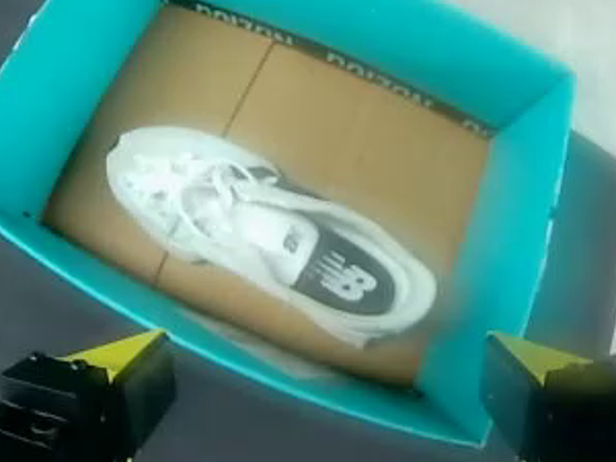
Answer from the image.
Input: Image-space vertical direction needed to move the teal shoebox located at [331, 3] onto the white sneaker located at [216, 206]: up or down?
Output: down
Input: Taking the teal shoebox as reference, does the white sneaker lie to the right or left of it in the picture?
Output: left
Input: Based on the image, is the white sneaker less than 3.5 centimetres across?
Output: No.
